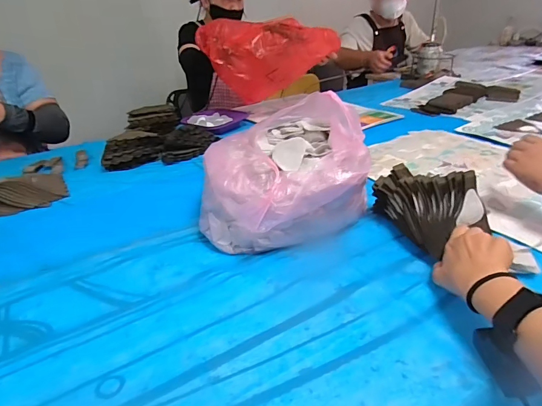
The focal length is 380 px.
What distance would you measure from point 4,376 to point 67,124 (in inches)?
47.09

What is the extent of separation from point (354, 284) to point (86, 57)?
142.5cm

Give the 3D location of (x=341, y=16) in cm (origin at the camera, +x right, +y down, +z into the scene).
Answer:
(38.9, -102.9, 208.0)

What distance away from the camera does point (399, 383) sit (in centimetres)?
40.2

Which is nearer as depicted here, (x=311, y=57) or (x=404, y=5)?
(x=311, y=57)

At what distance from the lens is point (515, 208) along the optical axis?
68.2 cm

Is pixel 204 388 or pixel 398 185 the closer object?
pixel 204 388

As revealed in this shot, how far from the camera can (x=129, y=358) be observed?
0.46 m

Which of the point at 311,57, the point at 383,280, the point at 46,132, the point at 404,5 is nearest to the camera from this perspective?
the point at 383,280

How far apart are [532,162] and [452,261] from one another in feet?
0.87

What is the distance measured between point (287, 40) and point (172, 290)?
0.93m

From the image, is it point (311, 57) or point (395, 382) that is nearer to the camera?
point (395, 382)

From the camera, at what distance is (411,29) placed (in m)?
2.17

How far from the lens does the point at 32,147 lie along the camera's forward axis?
1.35 m

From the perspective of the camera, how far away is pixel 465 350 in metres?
0.43

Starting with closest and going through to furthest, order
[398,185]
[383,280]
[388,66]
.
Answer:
[383,280] → [398,185] → [388,66]

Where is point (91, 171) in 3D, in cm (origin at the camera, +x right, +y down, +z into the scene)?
(-48.6, -8.4, 101.8)

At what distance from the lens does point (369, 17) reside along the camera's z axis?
82.16 inches

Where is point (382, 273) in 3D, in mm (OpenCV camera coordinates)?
(161, 103, 544)

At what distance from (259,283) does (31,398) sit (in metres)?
0.30

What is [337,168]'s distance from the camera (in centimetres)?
54.5

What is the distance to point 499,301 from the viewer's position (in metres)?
0.39

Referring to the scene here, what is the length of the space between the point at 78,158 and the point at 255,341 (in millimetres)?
909
